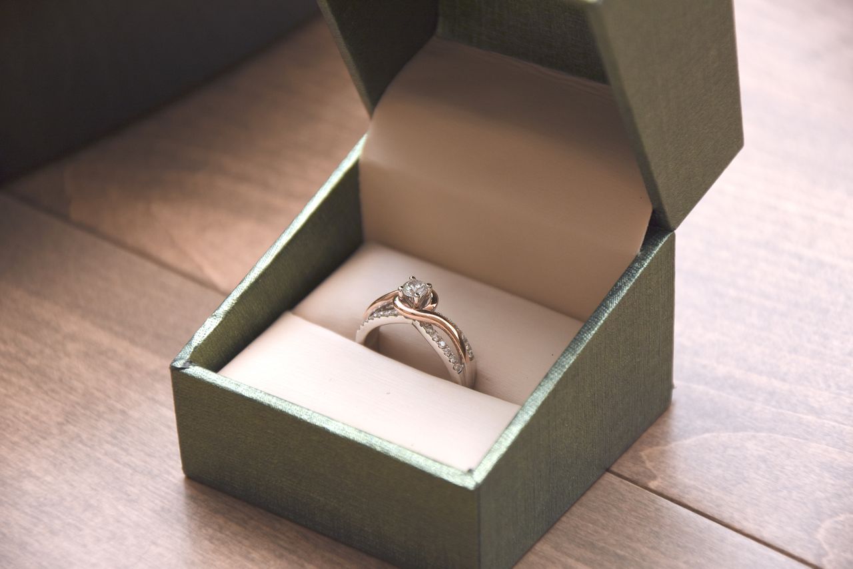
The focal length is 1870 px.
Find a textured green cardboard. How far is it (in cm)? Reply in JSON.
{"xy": [400, 476], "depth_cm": 28.2}
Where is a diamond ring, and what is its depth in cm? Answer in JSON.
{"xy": [426, 323], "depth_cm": 30.7}
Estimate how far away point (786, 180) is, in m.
0.37
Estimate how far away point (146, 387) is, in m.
0.33
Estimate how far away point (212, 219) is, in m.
0.37
